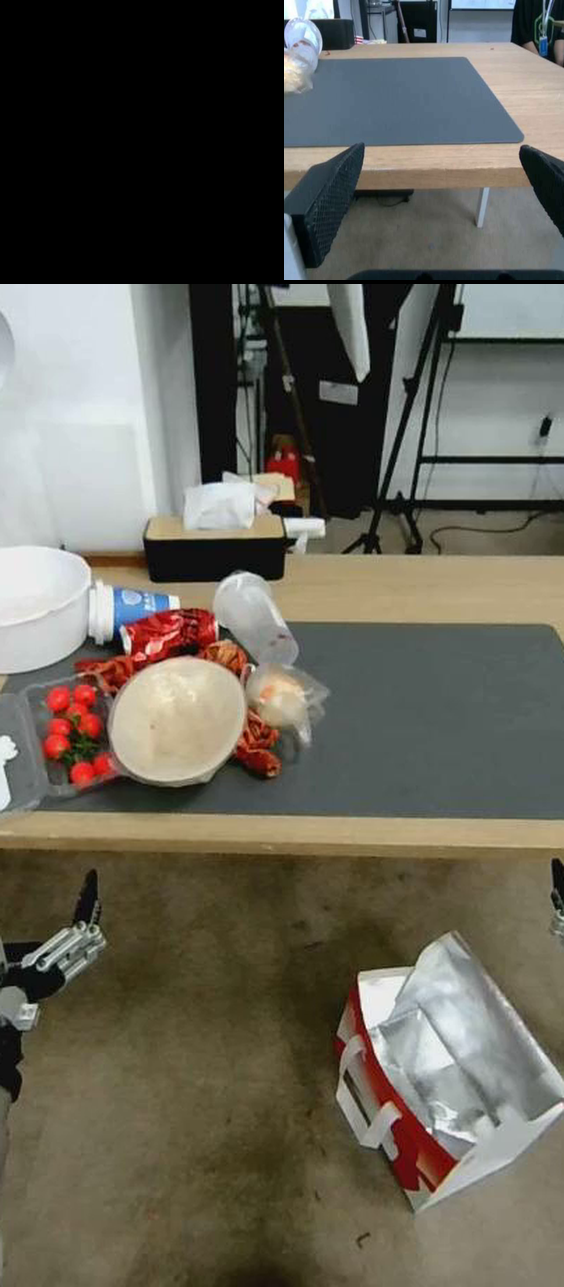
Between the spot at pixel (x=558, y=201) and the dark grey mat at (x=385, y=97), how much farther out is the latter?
23.3 cm
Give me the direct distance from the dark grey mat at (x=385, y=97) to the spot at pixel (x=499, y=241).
90.0 cm
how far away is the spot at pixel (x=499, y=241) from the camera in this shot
95.5 cm
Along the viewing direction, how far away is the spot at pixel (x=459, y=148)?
20.4 cm
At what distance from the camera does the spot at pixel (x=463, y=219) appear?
106.9 cm
